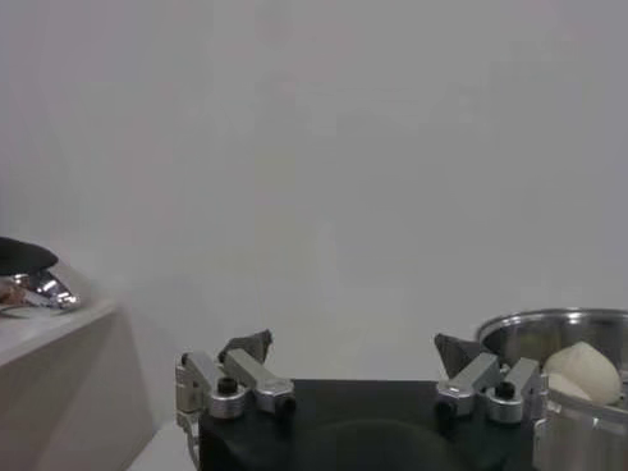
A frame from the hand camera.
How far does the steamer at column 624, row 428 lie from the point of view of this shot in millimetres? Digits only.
257

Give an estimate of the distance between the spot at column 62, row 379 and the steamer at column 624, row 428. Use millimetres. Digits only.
804

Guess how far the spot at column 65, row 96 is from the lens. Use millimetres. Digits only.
683

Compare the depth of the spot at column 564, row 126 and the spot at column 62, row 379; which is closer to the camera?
spot at column 564, row 126

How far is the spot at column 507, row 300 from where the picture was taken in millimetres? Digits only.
654

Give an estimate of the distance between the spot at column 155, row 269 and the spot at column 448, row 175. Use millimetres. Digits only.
493

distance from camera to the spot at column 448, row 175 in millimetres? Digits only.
641

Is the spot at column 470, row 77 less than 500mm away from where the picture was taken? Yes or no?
No.

